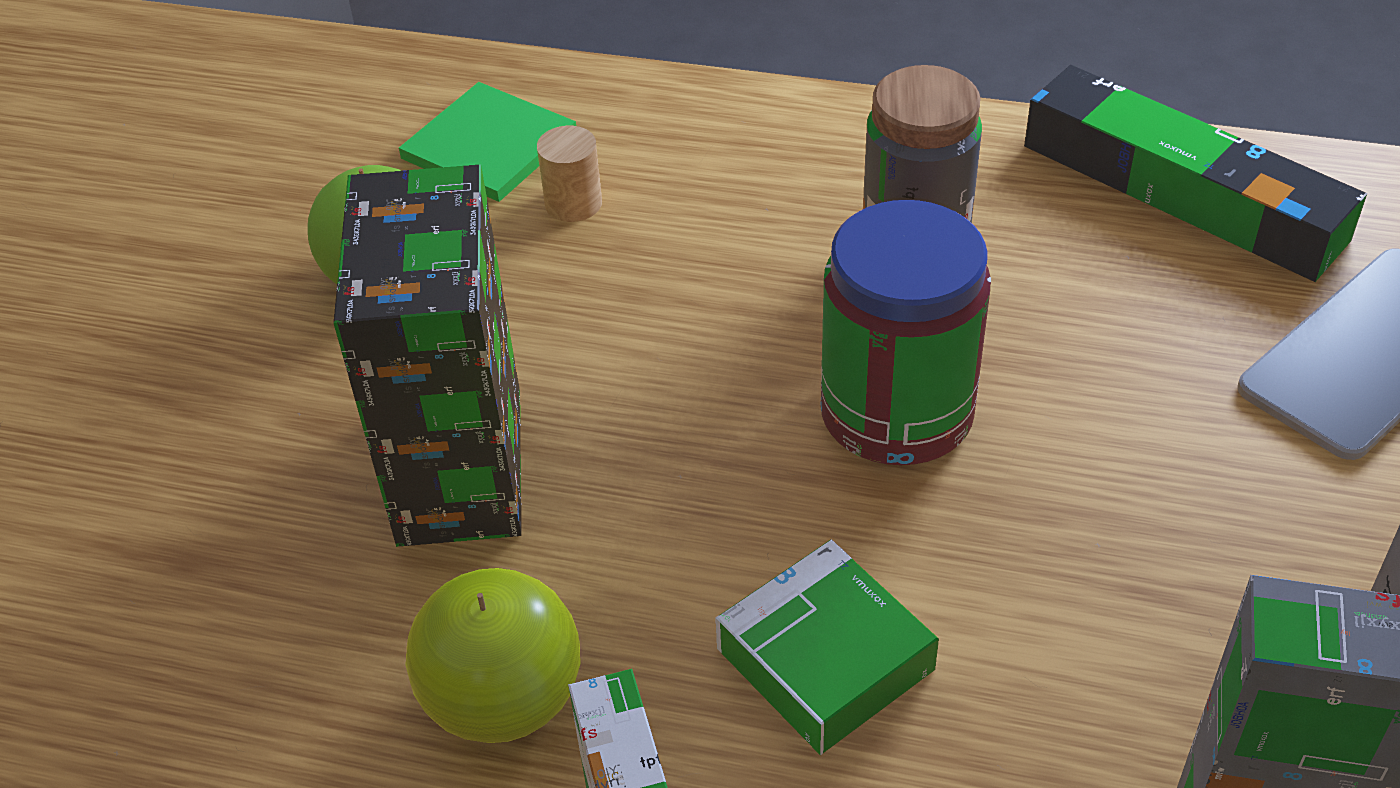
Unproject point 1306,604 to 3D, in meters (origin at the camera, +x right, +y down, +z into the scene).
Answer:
(0.218, 0.076, 0.598)

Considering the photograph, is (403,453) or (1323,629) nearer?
(1323,629)

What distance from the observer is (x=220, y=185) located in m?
1.053

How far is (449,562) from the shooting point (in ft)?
2.769

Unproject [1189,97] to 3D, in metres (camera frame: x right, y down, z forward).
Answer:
(0.740, -0.448, 2.518)

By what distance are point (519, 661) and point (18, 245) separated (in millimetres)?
495

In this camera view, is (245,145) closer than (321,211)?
No

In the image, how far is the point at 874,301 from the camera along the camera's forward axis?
0.793 meters

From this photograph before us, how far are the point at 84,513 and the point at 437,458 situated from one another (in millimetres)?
212

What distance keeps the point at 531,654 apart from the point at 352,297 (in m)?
0.177

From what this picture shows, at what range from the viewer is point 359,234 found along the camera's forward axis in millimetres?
770

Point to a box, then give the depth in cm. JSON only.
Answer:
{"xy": [826, 645], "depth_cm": 76.9}

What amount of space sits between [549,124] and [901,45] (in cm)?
166.4

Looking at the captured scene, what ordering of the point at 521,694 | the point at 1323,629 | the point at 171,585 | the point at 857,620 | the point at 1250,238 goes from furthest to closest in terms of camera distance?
1. the point at 1250,238
2. the point at 171,585
3. the point at 857,620
4. the point at 521,694
5. the point at 1323,629

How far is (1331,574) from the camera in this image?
0.819m

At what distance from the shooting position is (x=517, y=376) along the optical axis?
0.912 metres

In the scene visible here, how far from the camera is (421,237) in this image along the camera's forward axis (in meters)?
0.767

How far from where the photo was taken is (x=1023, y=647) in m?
0.797
